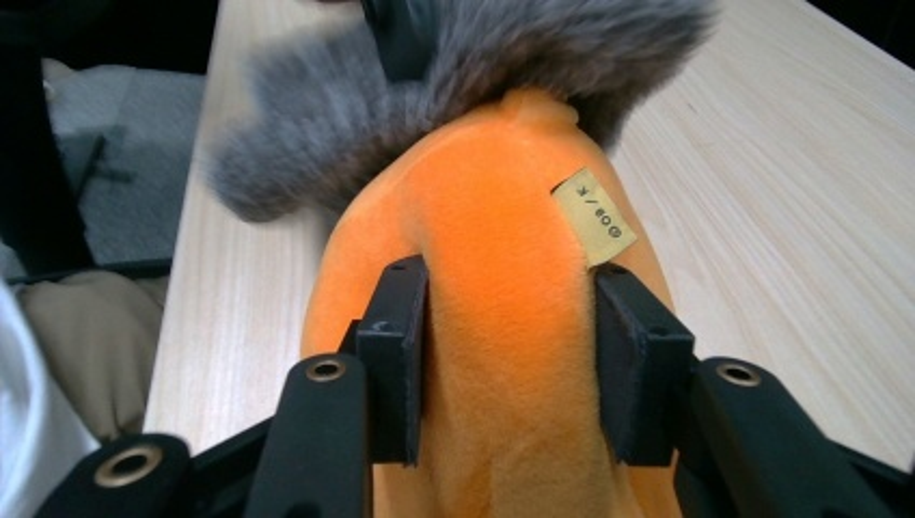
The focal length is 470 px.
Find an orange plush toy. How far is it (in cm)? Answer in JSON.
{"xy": [493, 199], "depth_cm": 9.3}
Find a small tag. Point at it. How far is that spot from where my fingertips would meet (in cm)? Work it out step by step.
Where the fingertips would meet: pixel (494, 286), depth ≈ 11.2 cm
Small tag: pixel (605, 232), depth ≈ 9.3 cm
Ahead = object depth − fingertip depth = 9.3 − 11.2 = -1.9 cm
Right of the fingertips ≈ 2.0 cm
Down from the fingertips ≈ -1.2 cm
Distance = √(ahead² + right² + down²) = √((-1.9)² + 2.0² + (-1.2)²) = 3.0 cm
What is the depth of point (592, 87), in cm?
10.3
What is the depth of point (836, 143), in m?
0.337
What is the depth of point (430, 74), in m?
0.126
